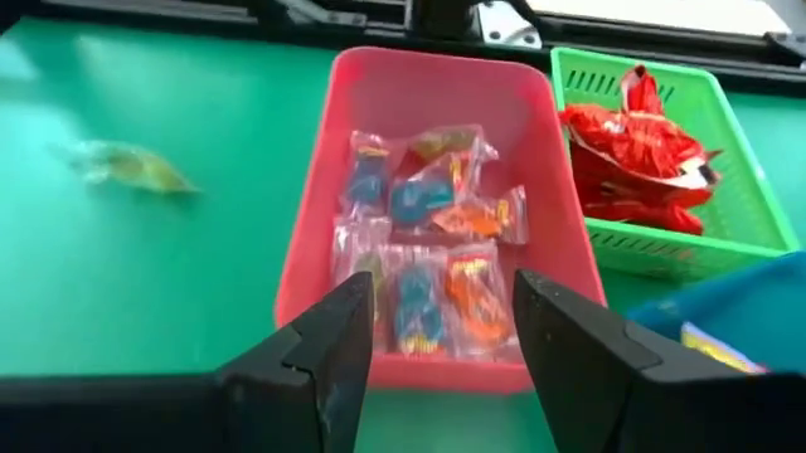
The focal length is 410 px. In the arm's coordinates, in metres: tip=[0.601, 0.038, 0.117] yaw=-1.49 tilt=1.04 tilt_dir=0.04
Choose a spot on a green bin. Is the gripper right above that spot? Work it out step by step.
Green bin: pixel (743, 200)
Spot straight below the gripper: (421, 364)
Gap right in the picture ~ 0.183 m
Gap up in the picture ~ 0.101 m
Picture right, in the arm's axes = (cos(yaw), sin(yaw)) = (cos(-1.49), sin(-1.49)) = (0.081, -0.997)
Picture up, in the arm's axes = (-sin(yaw), cos(yaw)) = (0.997, 0.081)
Move = gap right * picture right + gap up * picture up = 0.183 * (0.081, -0.997) + 0.101 * (0.997, 0.081) = (0.116, -0.174) m
New position = tip + move = (0.601, 0.038) + (0.116, -0.174) = (0.717, -0.136) m
Length of the move = sqrt(0.116**2 + (-0.174)**2) = 0.209 m
Lined up (within 0.02 m)? 0.209 >= 0.02, so no
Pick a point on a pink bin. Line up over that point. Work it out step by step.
Pink bin: pixel (433, 93)
Spot straight below the gripper: (421, 364)
Gap right in the picture ~ 0.012 m
Gap up in the picture ~ 0.181 m
Picture right, in the arm's axes = (cos(yaw), sin(yaw)) = (cos(-1.49), sin(-1.49)) = (0.081, -0.997)
Picture up, in the arm's axes = (-sin(yaw), cos(yaw)) = (0.997, 0.081)
Move = gap right * picture right + gap up * picture up = 0.012 * (0.081, -0.997) + 0.181 * (0.997, 0.081) = (0.181, 0.003) m
New position = tip + move = (0.601, 0.038) + (0.181, 0.003) = (0.782, 0.041) m
Length of the move = sqrt(0.181**2 + 0.003**2) = 0.181 m
Lined up already (within 0.02 m)? 0.181 >= 0.02, so no
